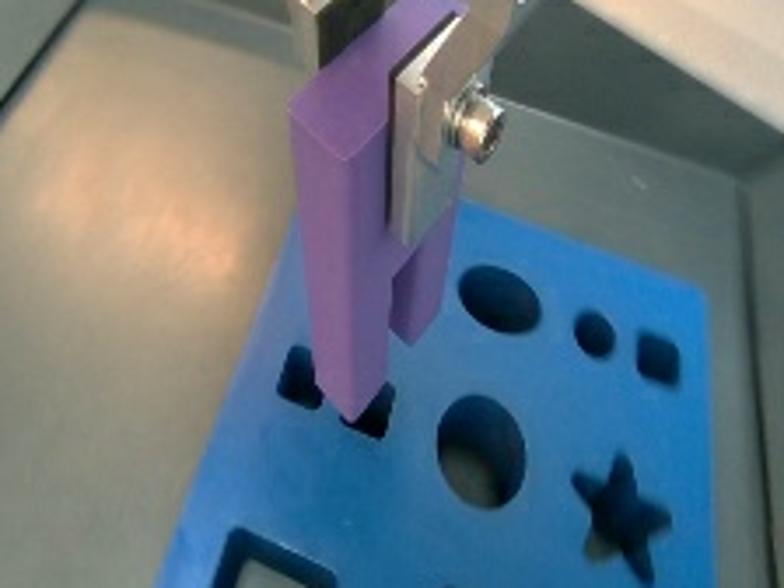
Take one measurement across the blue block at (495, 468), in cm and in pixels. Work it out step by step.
Physical size ≈ 24.1 cm
Edge pixels: (201, 468), (708, 468)
Size in pixels = 708 - 201 = 507 px
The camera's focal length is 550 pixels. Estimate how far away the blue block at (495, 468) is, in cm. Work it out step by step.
Distance = focal length · physical size / size in pixels = 550 · 24.1 / 507 = 26.1 cm
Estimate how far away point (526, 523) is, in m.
0.246
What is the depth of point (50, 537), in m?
0.283
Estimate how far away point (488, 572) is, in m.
0.237
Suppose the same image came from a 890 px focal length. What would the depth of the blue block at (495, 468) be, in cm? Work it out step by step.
Distance = focal length · physical size / size in pixels = 890 · 24.1 / 507 = 42.3 cm
